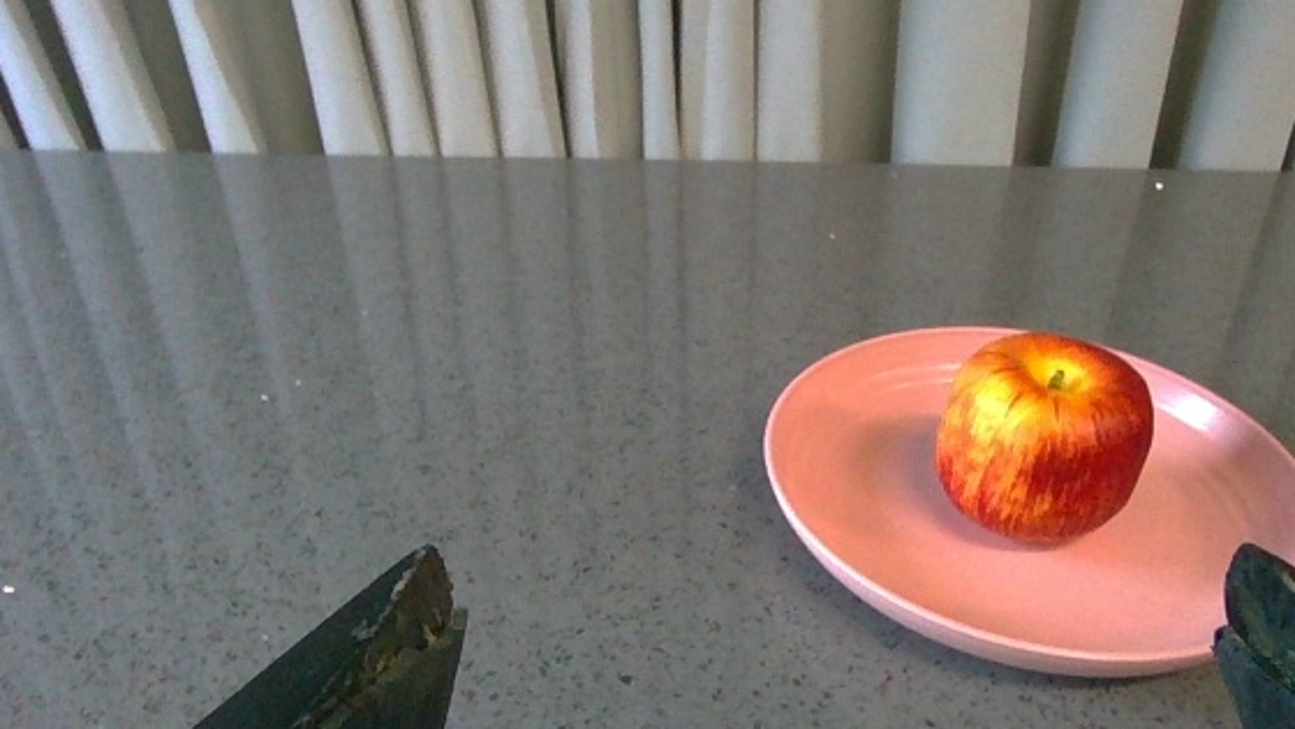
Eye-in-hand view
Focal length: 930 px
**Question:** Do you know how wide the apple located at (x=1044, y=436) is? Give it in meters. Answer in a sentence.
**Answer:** From the image, the width of the apple located at (x=1044, y=436) is estimated at 0.07 m.

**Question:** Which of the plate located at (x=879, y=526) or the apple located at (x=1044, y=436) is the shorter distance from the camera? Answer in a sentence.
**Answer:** When the plate located at (x=879, y=526) and the apple located at (x=1044, y=436) are compared by distance to the camera, the closer is the apple.

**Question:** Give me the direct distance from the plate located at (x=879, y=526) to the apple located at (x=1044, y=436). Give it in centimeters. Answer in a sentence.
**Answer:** Between the plate located at (x=879, y=526) and the apple located at (x=1044, y=436), the distance is 7 cm.

